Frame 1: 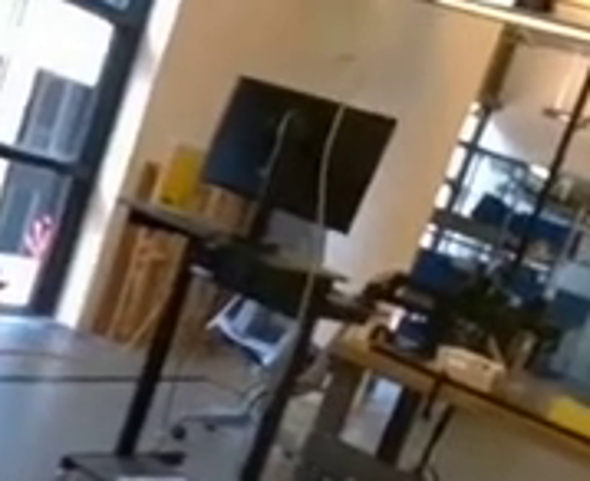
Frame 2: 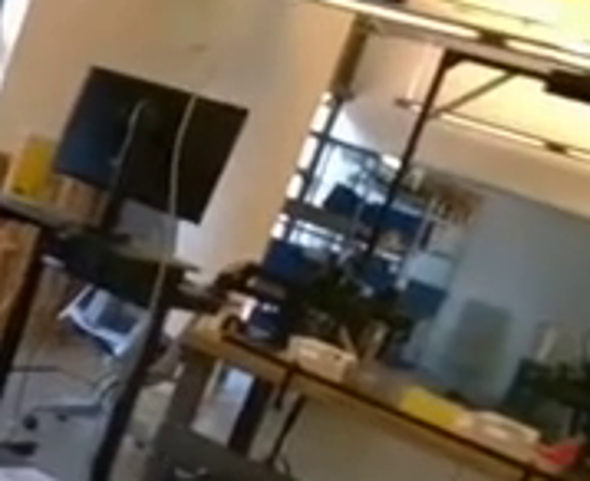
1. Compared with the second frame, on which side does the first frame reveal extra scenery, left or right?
left
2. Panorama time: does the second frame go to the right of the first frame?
yes
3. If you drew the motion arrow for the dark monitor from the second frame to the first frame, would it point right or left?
right
